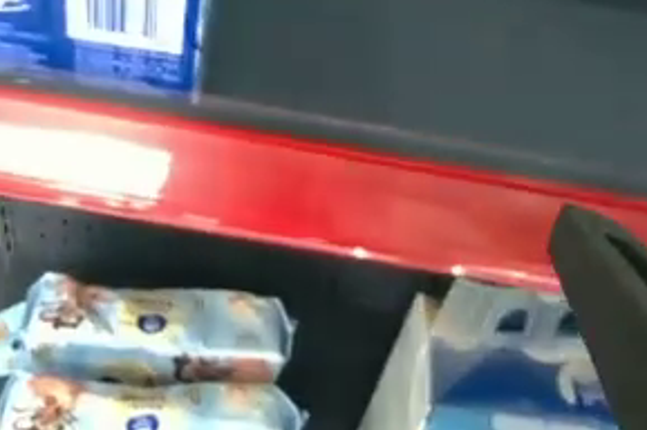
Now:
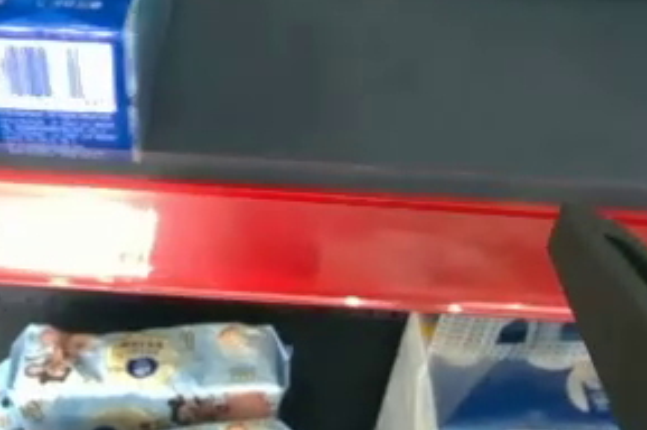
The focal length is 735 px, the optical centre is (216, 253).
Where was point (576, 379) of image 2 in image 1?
[567, 374]
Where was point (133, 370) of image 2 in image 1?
[143, 325]
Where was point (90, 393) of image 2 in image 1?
[100, 342]
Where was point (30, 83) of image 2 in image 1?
[107, 19]
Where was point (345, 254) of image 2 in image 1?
[365, 209]
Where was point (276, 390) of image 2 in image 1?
[278, 359]
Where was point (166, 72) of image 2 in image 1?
[224, 29]
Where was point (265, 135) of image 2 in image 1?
[312, 94]
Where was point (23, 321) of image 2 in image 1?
[38, 271]
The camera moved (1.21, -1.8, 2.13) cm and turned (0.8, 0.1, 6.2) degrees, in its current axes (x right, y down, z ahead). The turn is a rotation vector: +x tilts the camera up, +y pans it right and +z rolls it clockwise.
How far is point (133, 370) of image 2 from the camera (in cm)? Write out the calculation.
Same point in image 1: (143, 325)
Lens distortion: small
With the camera's turn undone = (143, 325) rotated by (-0.8, -0.1, -6.2) degrees = (150, 343)
Shift in y = 343 − 370 = -27 px
Pixels from centre = 343 − 253 = 90 px
Depth = (focal length × move down − pixels from centre × move ahead) ÷ shift = (735 × (-1.8) − 90 × 2.13) ÷ (-27) = (-1323 − 191.7) ÷ (-27) = -1514.7 ÷ (-27) = 56.1 cm
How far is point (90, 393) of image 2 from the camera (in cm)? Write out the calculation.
Same point in image 1: (100, 342)
Lens distortion: small
With the camera's turn undone = (100, 342) rotated by (-0.8, -0.1, -6.2) degrees = (109, 365)
Shift in y = 365 − 393 = -28 px
Pixels from centre = 365 − 253 = 112 px
Depth = (focal length × move down − pixels from centre × move ahead) ÷ shift = (735 × (-1.8) − 112 × 2.13) ÷ (-28) = (-1323 − 238.56) ÷ (-28) = -1561.56 ÷ (-28) = 55.8 cm
